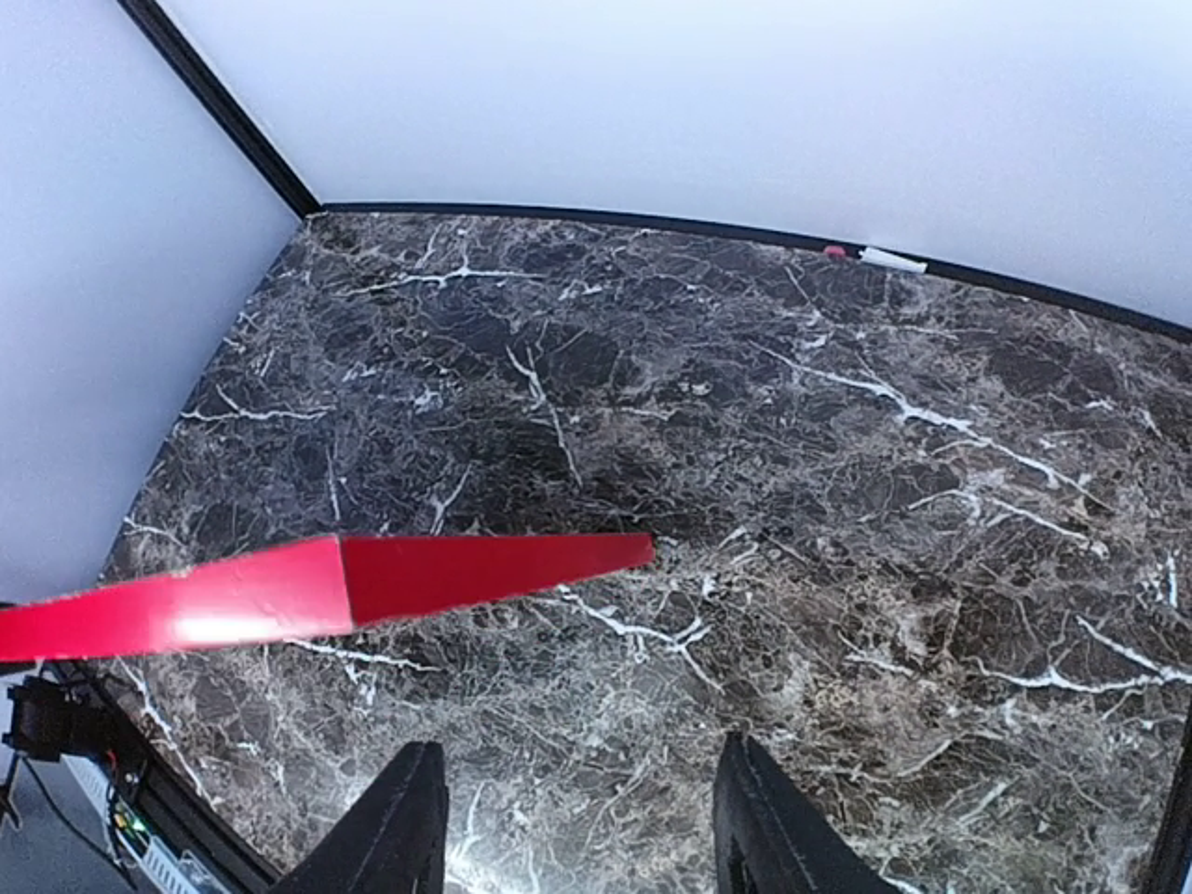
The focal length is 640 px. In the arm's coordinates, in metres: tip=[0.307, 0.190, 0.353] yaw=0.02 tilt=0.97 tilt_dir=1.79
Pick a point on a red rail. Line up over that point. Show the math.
Red rail: at (282, 587)
Where the gripper would land: (728, 758)
Error right in the image ≈ -0.073 m
Error up in the image ≈ 0.037 m
Image right, in the arm's axes = (cos(yaw), sin(yaw)) = (cos(0.02), sin(0.02)) = (1.000, 0.020)
Image up, in the arm's axes = (-sin(yaw), cos(yaw)) = (-0.020, 1.000)
Move = error right × image right + error up × image up = -0.073 × (1.000, 0.020) + 0.037 × (-0.020, 1.000) = (-0.074, 0.036) m
Target = tip + move = (0.307, 0.190) + (-0.074, 0.036) = (0.233, 0.226) m
Distance to move = √((-0.074)² + 0.036²) = 0.082 m
Lined up to begin with (within 0.02 m)? 0.082 ≥ 0.02, so no
